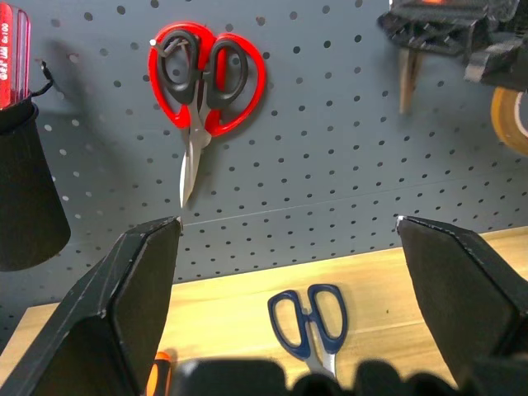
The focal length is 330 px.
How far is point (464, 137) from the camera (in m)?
0.31
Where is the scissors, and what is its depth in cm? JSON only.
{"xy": [305, 352], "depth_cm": 32.2}
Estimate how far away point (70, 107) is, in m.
0.27
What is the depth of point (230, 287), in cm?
40.4
